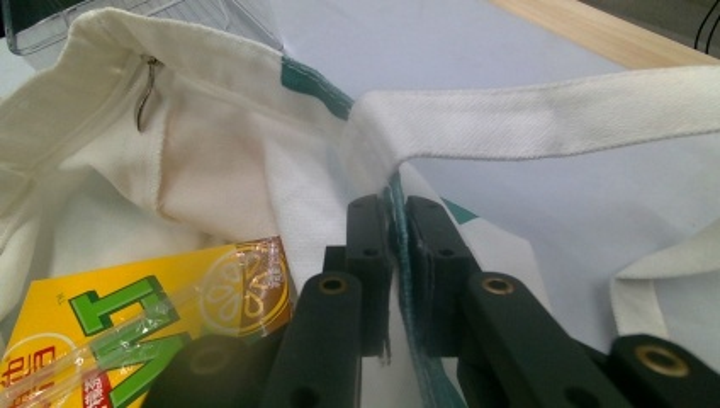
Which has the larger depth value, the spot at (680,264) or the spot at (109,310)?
The spot at (680,264) is further away.
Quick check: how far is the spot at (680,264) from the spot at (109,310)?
I get 23.6 centimeters.
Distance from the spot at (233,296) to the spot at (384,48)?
Estimated: 22.3 centimeters.
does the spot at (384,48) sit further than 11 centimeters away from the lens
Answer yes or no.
yes
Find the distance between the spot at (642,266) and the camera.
16.3 centimeters.
